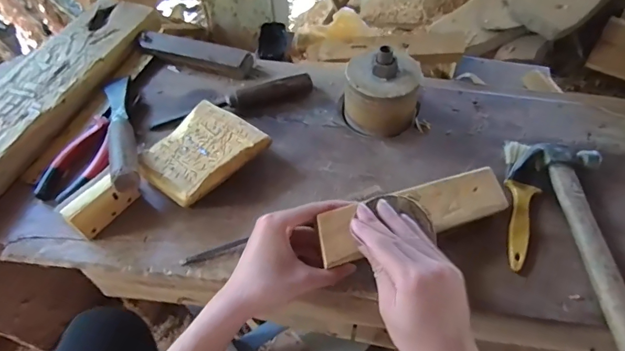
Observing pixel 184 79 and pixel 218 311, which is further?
pixel 184 79

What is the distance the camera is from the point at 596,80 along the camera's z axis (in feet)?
5.523

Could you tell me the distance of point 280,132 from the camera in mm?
575

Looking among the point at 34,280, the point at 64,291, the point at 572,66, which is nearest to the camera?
the point at 34,280

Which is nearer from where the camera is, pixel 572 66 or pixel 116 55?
pixel 116 55

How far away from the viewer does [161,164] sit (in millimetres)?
498

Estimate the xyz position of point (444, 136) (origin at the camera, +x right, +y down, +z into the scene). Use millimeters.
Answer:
(186, -54, 559)

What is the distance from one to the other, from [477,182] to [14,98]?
619 mm

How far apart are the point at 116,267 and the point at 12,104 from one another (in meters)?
0.293

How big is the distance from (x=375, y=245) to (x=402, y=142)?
0.222 meters

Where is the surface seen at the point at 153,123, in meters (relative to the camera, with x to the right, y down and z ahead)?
(-0.222, -0.074, 0.586)

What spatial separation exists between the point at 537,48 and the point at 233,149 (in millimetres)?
1505

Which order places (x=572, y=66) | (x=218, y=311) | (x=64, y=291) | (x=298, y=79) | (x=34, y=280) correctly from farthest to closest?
(x=572, y=66), (x=64, y=291), (x=34, y=280), (x=298, y=79), (x=218, y=311)

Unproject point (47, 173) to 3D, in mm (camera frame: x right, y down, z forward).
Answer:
(-333, -3, 537)

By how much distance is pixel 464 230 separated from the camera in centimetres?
47.2

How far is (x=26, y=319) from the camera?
1089mm

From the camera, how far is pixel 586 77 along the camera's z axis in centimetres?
171.2

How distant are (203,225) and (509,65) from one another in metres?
0.656

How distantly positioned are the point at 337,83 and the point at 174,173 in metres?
0.284

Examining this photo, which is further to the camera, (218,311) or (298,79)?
(298,79)

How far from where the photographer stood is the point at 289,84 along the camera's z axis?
60.1cm

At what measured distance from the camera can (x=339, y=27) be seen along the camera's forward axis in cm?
78.6

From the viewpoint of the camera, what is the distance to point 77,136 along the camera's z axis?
0.573 metres
